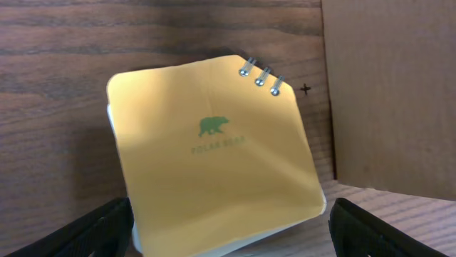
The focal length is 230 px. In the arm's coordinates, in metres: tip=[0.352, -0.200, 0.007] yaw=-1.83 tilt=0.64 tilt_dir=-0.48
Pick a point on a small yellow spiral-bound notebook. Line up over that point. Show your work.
Small yellow spiral-bound notebook: at (224, 186)
Spot straight below the gripper: (224, 207)
Offset right in the picture: about 0.000 m
Offset up in the picture: about 0.009 m
Picture right, in the arm's axes = (cos(yaw), sin(yaw)) = (cos(-1.83), sin(-1.83)) = (-0.256, -0.967)
Picture up, in the arm's axes = (-sin(yaw), cos(yaw)) = (0.967, -0.256)
Move = offset right * picture right + offset up * picture up = 0.000 * (-0.256, -0.967) + 0.009 * (0.967, -0.256) = (0.009, -0.002) m
Goal = tip + move = (0.352, -0.200) + (0.009, -0.002) = (0.361, -0.202) m
Length of the move = sqrt(0.009^2 + (-0.002)^2) = 0.009 m
Lined up before moving (within 0.02 m)? 0.009 < 0.02, so yes
